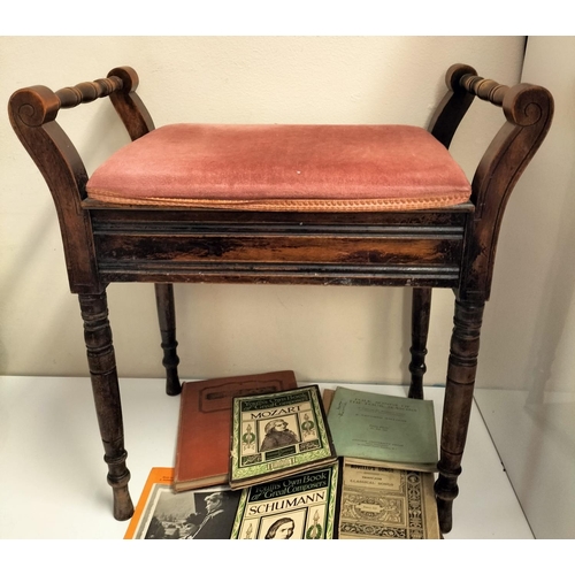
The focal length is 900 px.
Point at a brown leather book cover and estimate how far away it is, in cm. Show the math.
Pixel: (214, 424)
Opposite edges: (174, 489), (248, 375)
Size in pixels = sqrt((248 - 174)^2 + (489 - 375)^2) = 136 px
True size ≈ 21.7 cm
Depth = focal length * true size / size in pixels = 900 * 21.7 / 136 = 143.6 cm
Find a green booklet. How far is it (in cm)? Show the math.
Pixel: (384, 429)
Opposite edges: (329, 411), (436, 445)
Size in pixels = sqrt((436 - 329)^2 + (445 - 411)^2) = 112 px
True size ≈ 17.8 cm
Depth = focal length * true size / size in pixels = 900 * 17.8 / 112 = 143.0 cm
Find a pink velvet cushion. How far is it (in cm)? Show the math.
Pixel: (283, 169)
Opposite edges: (97, 169), (462, 173)
Size in pixels = sqrt((462 - 97)^2 + (173 - 169)^2) = 365 px
True size ≈ 44.9 cm
Depth = focal length * true size / size in pixels = 900 * 44.9 / 365 = 110.7 cm
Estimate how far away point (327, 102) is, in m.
1.403
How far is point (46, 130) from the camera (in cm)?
108.4
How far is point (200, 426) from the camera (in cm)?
143.9
